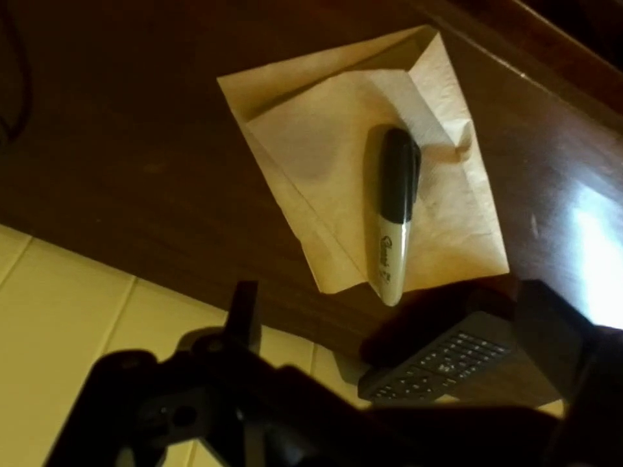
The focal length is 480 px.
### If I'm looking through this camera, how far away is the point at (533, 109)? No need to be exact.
approx. 215 millimetres

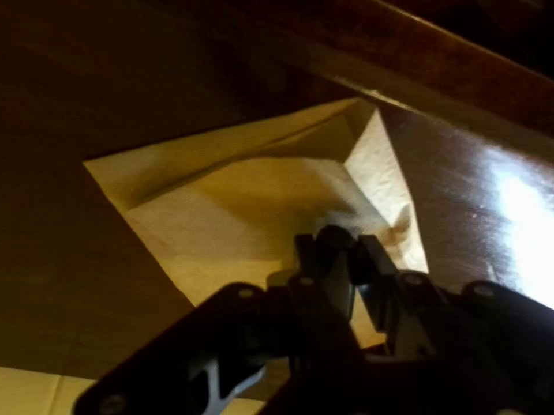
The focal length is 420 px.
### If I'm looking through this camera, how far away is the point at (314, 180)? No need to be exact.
approx. 148 millimetres

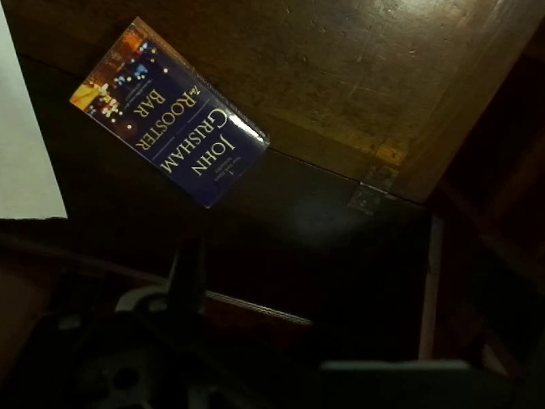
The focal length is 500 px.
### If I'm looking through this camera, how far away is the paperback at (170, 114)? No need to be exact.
approx. 520 millimetres

